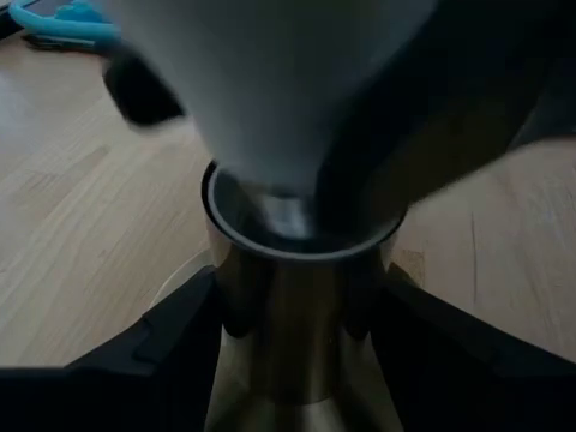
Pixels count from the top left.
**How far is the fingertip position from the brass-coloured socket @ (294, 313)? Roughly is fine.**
My estimate: 3 centimeters.

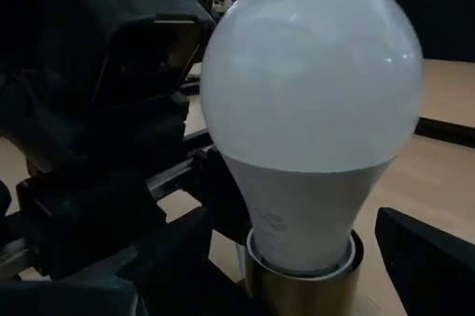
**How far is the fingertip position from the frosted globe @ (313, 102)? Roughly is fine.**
My estimate: 5 centimeters.

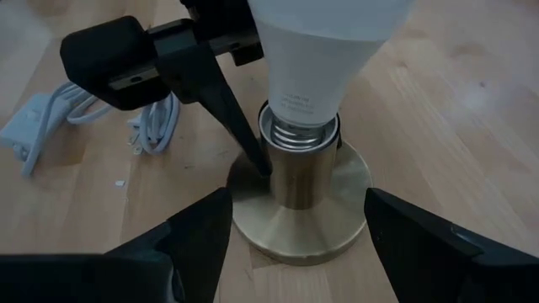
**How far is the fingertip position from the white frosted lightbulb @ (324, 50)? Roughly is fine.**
My estimate: 6 centimeters.

